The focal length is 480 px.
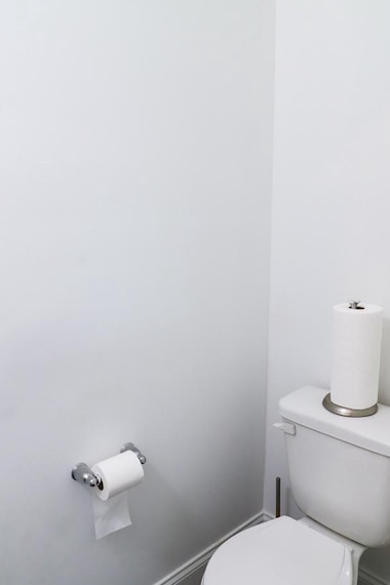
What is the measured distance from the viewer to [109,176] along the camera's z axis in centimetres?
126

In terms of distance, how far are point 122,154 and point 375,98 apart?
0.73 m

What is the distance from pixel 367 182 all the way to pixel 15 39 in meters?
1.00

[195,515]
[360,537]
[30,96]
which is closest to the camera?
[30,96]

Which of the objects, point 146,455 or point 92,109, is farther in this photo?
point 146,455

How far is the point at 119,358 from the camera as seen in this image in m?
1.35

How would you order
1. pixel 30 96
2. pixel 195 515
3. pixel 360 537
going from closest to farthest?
pixel 30 96 < pixel 360 537 < pixel 195 515

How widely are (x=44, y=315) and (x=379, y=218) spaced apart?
98cm

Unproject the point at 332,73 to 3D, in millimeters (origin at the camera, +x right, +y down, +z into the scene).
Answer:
(406, -650, 1476)

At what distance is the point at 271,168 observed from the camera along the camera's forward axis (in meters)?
1.68

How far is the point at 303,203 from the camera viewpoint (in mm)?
1612

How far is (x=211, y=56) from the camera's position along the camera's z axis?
143 centimetres

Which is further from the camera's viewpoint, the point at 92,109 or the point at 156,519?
the point at 156,519

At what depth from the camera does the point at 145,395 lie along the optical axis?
4.72ft

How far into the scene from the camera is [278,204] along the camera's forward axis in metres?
1.68

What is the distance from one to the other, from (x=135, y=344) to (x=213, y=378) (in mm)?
366

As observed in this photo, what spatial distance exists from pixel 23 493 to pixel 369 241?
119 centimetres

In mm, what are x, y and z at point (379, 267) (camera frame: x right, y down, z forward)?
(542, -72, 1448)

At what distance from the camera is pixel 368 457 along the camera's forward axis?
1.33 metres

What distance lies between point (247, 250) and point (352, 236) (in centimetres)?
34

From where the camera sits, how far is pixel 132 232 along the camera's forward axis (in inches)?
52.3

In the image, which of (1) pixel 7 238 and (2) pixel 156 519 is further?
(2) pixel 156 519

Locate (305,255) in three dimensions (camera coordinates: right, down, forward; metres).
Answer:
(0.37, -0.12, 1.63)
